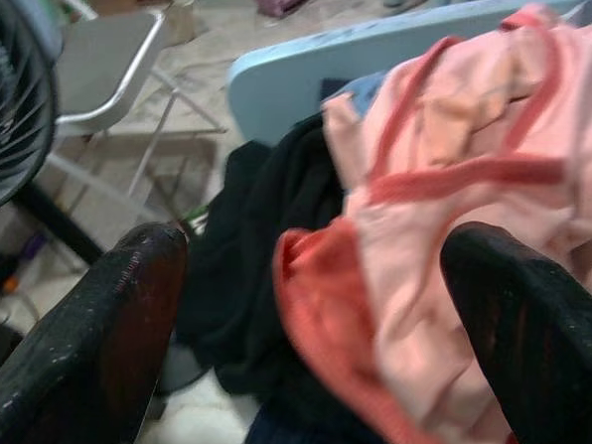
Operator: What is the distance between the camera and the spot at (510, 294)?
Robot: about 3.0 inches
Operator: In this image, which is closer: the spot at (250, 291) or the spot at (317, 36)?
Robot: the spot at (250, 291)
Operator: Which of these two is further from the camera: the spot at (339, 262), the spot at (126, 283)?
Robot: the spot at (339, 262)
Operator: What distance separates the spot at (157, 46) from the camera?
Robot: about 36.3 inches
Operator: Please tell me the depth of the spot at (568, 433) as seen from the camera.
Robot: about 2.4 inches
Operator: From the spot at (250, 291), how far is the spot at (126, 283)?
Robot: about 6.7 inches
